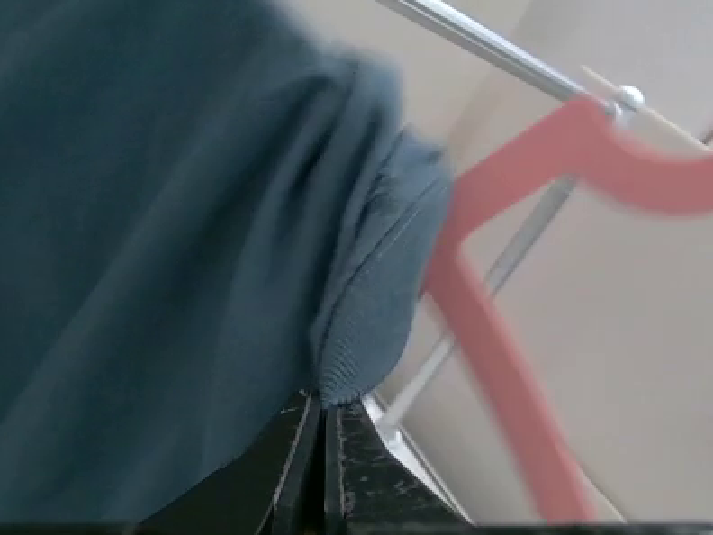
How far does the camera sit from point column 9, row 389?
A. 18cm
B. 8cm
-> A.
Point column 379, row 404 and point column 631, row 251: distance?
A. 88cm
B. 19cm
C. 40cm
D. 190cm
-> C.
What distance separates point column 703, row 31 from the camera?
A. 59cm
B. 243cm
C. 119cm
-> C.
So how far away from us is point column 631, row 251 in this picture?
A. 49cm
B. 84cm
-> B.
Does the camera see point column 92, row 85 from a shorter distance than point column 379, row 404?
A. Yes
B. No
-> A.
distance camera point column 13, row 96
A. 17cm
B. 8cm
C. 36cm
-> A.
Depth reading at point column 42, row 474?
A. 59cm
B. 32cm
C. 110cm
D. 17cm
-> D.
